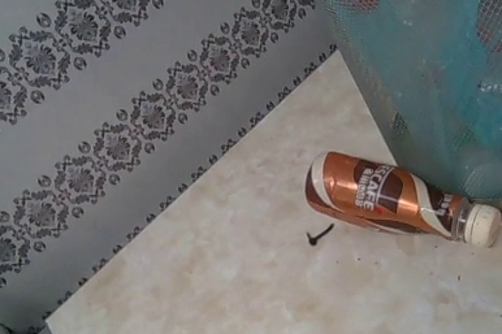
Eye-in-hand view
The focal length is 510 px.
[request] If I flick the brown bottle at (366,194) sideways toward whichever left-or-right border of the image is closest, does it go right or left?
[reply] Right
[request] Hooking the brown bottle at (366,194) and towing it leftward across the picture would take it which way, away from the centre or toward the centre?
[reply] Toward the centre
